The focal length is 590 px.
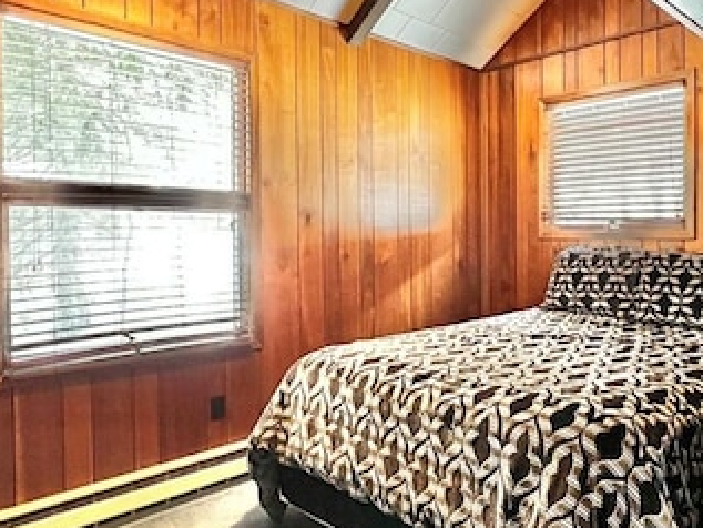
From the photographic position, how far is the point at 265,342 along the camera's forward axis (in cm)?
315

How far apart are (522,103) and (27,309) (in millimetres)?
2822

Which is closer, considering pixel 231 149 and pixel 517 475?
pixel 517 475

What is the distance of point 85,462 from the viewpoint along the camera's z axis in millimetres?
2706

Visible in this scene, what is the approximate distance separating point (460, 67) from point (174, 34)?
1826mm

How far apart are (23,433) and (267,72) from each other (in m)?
1.84

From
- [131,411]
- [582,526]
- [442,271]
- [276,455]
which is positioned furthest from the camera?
[442,271]

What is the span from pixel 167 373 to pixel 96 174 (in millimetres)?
904

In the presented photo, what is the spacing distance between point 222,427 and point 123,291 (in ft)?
2.57

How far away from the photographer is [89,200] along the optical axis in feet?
8.83

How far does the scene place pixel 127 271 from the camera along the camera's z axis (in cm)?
282

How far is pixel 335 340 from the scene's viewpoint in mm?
3395

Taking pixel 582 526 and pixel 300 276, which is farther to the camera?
pixel 300 276

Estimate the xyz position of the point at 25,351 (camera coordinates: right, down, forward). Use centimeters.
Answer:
(-117, 33, 260)

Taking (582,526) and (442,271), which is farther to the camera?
(442,271)

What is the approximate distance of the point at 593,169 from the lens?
3301mm

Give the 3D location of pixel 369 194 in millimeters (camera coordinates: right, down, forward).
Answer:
(132, -409, 3487)

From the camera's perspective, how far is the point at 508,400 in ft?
5.29

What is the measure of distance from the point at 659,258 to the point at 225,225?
2.15 metres

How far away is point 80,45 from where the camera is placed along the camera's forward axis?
267 cm

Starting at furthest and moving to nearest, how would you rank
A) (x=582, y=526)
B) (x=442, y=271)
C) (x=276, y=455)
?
(x=442, y=271) > (x=276, y=455) > (x=582, y=526)

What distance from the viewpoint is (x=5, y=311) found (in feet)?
8.39

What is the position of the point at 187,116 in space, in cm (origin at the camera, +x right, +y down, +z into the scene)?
(-70, -68, 292)
